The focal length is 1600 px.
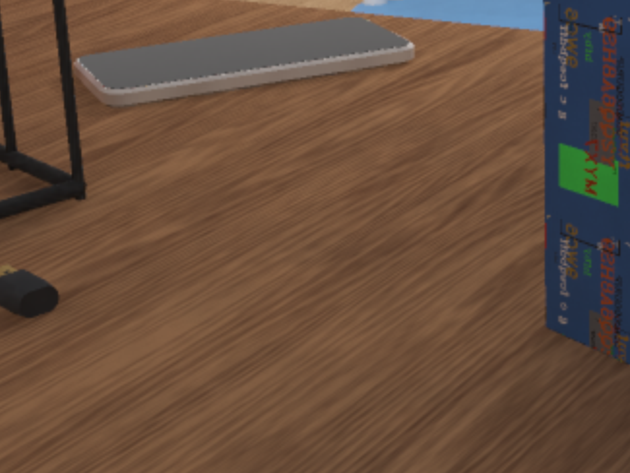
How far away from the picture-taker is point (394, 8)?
1806 mm

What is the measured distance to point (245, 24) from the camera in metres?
0.805

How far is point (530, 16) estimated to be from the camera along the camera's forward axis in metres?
1.735

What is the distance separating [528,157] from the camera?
58.4 centimetres

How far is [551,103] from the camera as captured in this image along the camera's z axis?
0.419 m

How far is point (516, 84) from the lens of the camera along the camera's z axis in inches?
26.58

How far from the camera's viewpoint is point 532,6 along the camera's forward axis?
1777 mm
